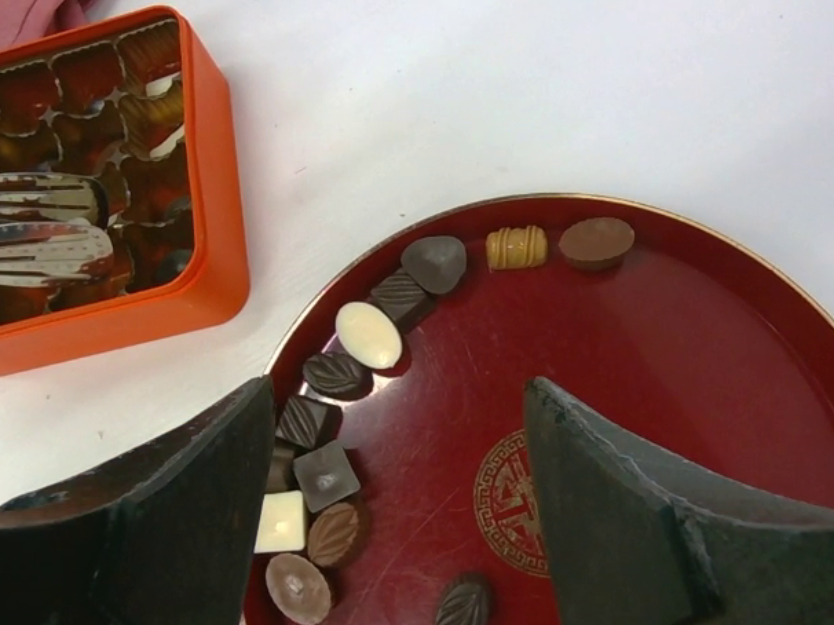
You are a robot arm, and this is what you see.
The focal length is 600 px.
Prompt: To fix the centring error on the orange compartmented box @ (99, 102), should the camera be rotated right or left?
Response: Left.

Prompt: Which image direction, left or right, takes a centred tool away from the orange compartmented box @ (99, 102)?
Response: Right.

